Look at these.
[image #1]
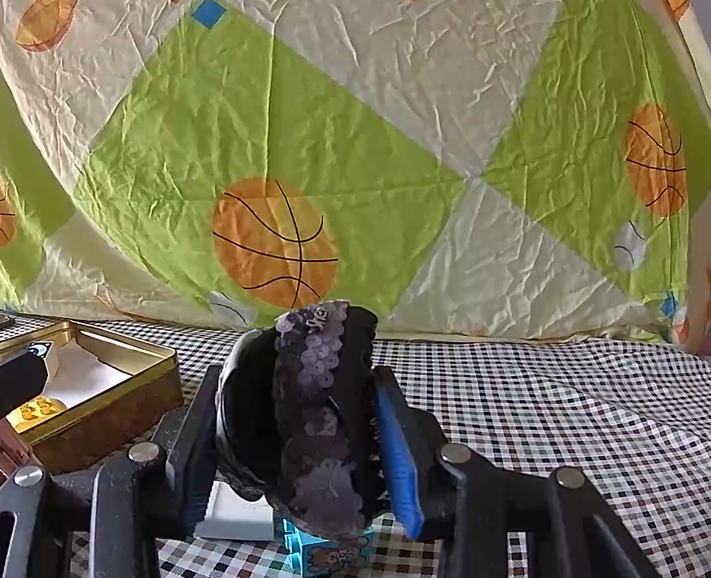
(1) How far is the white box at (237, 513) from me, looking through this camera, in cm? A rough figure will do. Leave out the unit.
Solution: 19
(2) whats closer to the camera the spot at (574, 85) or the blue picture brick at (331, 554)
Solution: blue picture brick at (331, 554)
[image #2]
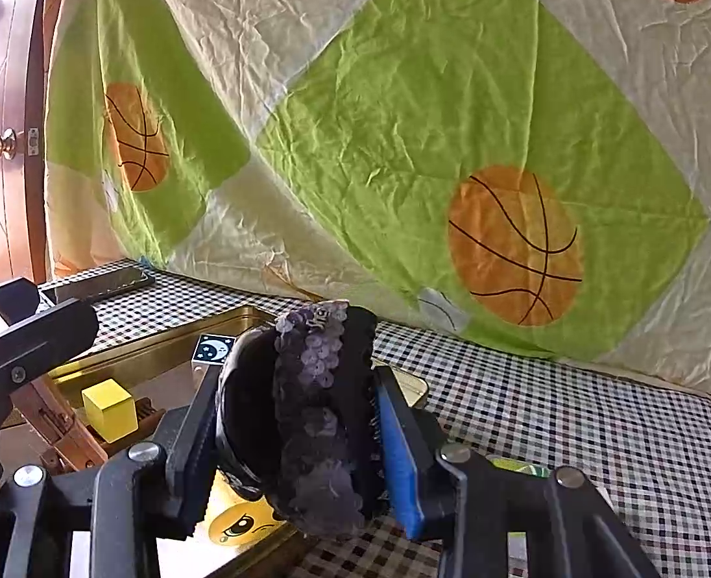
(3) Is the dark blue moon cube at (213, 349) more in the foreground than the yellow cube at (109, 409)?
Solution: No
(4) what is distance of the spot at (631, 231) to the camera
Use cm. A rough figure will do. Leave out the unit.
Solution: 34
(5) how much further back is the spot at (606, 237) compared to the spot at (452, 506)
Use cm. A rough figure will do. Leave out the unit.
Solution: 28
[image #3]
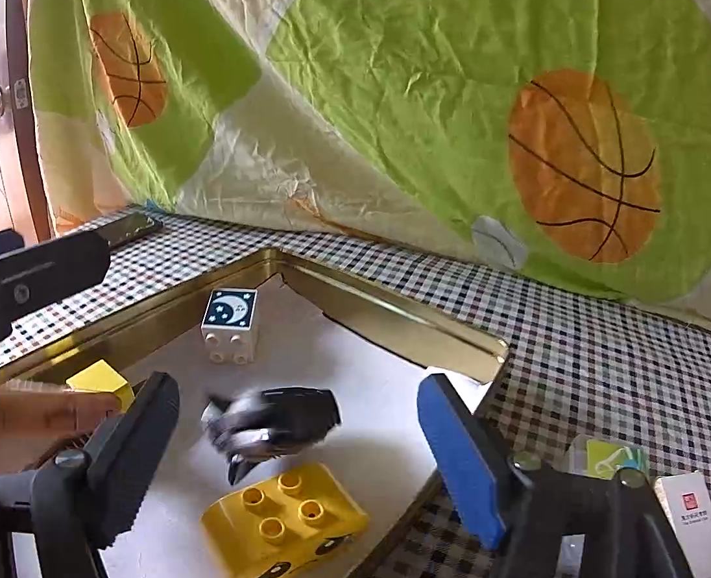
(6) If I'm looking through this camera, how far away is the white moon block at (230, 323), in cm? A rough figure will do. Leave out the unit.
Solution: 24
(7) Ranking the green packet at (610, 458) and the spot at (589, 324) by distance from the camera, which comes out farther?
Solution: spot at (589, 324)
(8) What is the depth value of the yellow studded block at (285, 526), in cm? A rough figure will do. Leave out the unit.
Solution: 12
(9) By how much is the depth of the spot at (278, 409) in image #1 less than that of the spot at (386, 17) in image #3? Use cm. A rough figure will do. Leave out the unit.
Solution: 18
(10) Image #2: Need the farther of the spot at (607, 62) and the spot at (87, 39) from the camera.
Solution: spot at (87, 39)
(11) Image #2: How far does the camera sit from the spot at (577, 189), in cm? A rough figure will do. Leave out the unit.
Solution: 35
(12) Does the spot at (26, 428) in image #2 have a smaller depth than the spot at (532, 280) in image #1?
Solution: Yes
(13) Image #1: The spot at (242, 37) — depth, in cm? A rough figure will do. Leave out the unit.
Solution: 41
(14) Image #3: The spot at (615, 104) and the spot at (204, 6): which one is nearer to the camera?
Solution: spot at (615, 104)
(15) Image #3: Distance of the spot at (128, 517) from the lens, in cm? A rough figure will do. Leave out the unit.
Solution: 7
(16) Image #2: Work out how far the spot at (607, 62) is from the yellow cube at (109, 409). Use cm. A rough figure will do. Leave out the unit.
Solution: 52
